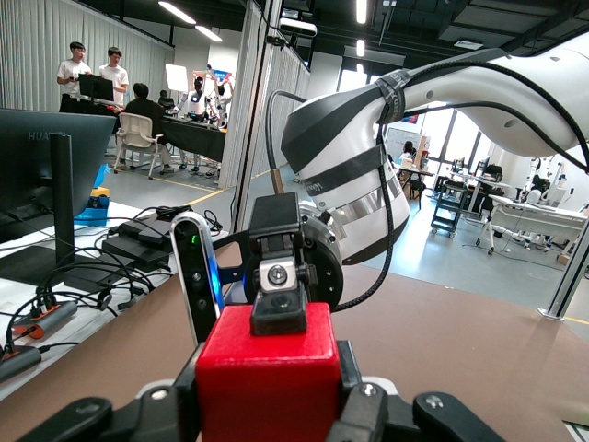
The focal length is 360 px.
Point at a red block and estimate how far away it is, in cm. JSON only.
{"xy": [269, 389], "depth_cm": 12.1}
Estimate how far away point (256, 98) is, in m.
1.233
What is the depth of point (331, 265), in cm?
31.9
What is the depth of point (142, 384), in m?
0.600
